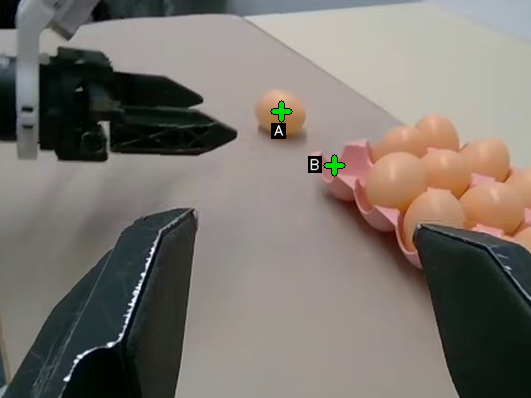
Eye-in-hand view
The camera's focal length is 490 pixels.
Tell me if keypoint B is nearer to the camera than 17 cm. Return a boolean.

false

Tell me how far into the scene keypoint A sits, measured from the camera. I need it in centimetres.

43.5

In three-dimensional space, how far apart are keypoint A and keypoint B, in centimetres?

8.1

